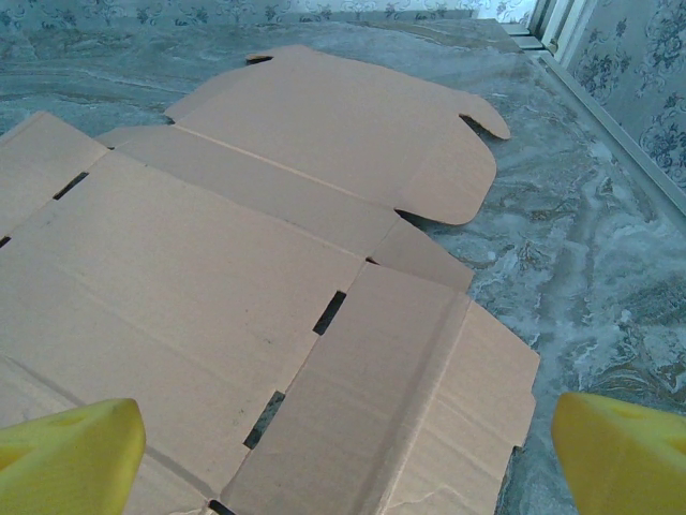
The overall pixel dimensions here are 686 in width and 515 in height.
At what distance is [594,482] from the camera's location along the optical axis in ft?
0.265

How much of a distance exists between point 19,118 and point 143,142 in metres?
0.109

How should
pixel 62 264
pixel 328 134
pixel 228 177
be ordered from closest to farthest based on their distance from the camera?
pixel 62 264 < pixel 228 177 < pixel 328 134

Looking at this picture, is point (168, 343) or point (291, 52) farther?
point (291, 52)

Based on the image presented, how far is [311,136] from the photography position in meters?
0.243

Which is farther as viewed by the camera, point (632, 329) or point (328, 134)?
point (328, 134)

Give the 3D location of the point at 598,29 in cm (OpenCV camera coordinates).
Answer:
(23.8, -21.4, 38.8)

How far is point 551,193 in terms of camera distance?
238 mm

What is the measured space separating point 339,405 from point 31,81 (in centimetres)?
32.1

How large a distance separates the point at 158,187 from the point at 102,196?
0.026 metres

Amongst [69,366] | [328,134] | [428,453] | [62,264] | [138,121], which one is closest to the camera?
[428,453]

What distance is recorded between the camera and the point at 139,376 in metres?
0.150

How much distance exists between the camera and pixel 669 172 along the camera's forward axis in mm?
322

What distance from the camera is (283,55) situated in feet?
1.032

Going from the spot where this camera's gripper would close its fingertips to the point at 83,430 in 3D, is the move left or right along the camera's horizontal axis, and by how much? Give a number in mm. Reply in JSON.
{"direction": "left", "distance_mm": 49}

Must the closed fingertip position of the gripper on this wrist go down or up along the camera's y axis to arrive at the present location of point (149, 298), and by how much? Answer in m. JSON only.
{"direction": "up", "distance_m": 0.019}

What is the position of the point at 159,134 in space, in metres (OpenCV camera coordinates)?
(-0.104, -0.069, 0.234)

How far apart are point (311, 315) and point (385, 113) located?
16.0cm

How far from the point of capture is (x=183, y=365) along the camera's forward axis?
0.498ft

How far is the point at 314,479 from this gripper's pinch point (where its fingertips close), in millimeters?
49

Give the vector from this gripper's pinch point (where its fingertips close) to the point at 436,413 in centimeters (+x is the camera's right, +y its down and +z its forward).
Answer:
(2.9, 1.5, 4.3)

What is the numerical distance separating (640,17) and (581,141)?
0.549ft

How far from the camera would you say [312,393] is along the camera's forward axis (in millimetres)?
144

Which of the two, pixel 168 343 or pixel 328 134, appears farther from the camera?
pixel 328 134

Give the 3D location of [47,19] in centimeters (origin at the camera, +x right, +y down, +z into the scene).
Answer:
(-25.9, -20.8, 36.3)

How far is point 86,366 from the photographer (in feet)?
0.501

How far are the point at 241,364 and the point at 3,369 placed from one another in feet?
0.294
